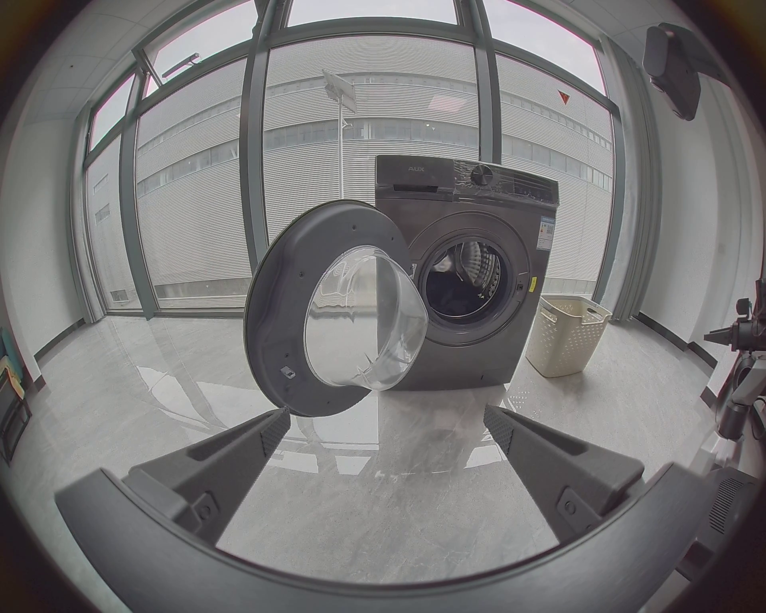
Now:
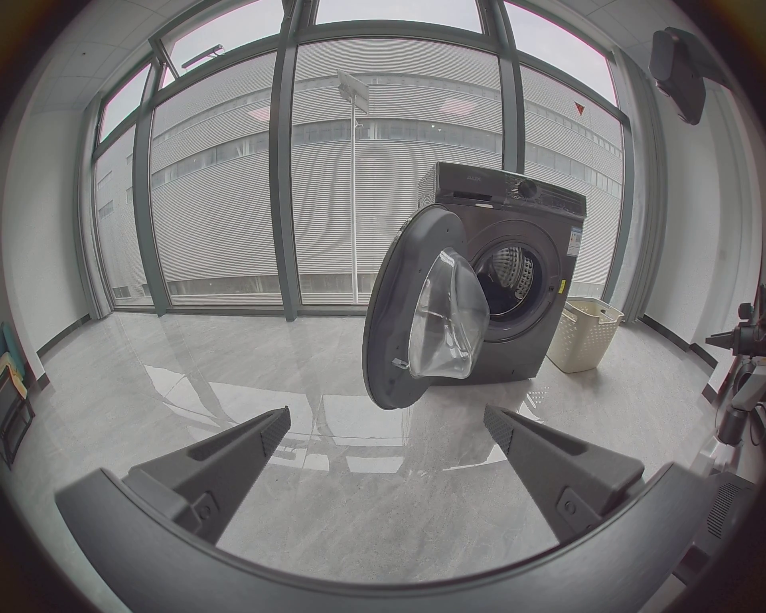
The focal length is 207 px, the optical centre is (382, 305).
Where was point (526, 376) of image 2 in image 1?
[499, 382]
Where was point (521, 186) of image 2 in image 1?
[474, 174]
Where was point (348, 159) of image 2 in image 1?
[318, 160]
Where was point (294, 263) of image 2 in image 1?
hidden
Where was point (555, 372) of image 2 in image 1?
[534, 377]
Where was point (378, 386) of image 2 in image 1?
[273, 393]
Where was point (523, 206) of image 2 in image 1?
[478, 196]
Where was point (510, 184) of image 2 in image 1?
[460, 172]
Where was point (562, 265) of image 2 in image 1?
[532, 261]
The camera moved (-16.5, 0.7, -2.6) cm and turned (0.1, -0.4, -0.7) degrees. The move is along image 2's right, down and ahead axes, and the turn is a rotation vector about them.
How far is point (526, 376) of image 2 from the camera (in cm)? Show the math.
Match in image 1: (499, 382)
Lens distortion: too large to triangulate
Depth by eye ≈ 82.2 cm
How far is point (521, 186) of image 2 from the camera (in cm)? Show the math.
Match in image 1: (474, 174)
Lens distortion: too large to triangulate
Depth by eye ≈ 50.4 cm
